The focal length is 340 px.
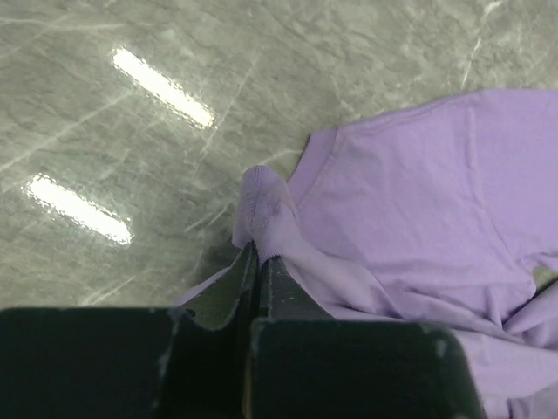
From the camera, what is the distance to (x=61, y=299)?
9.37 inches

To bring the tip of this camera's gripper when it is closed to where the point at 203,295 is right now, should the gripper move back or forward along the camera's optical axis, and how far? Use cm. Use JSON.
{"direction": "back", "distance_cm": 6.0}

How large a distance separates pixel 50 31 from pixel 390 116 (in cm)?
24.5

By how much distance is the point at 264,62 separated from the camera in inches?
9.63

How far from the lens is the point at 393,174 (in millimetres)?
295

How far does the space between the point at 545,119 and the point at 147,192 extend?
37.5 cm

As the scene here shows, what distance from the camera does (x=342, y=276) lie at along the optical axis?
0.298m

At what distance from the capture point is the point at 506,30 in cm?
29.9

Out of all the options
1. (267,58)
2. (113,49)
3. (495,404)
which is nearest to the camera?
(113,49)

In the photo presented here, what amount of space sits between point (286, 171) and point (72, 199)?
15.1 centimetres

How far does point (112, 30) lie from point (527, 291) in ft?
1.480

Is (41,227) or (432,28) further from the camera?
(432,28)

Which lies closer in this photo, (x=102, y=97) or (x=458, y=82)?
(x=102, y=97)

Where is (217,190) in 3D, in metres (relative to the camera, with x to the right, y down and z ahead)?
(-0.045, -0.016, 0.254)

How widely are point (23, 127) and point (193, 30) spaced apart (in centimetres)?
12.5

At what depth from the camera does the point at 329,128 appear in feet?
0.880

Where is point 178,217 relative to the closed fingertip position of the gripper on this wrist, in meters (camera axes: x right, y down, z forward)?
(-0.067, -0.013, 0.100)

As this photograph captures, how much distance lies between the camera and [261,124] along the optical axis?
253 mm

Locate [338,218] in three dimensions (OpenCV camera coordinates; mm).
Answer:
(51, 6, 289)

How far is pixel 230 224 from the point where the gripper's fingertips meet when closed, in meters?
0.117

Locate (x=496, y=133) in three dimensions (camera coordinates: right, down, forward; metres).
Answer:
(0.206, -0.074, 0.319)

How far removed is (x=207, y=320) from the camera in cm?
7.1

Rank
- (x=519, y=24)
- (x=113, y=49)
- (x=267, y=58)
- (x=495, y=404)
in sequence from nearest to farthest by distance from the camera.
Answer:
(x=113, y=49) → (x=267, y=58) → (x=519, y=24) → (x=495, y=404)

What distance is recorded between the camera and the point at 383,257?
30.9cm

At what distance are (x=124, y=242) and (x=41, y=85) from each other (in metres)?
0.112

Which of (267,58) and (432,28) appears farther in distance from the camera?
(432,28)

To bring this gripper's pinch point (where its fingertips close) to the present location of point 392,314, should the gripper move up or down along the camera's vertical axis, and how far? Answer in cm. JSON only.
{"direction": "down", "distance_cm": 7.8}
